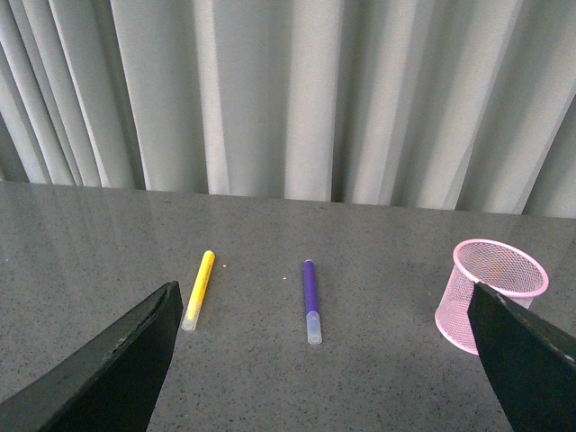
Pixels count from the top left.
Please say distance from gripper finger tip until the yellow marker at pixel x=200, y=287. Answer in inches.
Around 14.3 in.
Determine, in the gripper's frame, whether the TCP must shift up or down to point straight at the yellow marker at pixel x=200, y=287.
Down.
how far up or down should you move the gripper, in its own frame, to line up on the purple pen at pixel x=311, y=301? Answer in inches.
9.0 in down.
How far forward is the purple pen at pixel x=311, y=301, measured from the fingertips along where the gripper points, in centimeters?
Around 24.8 cm.
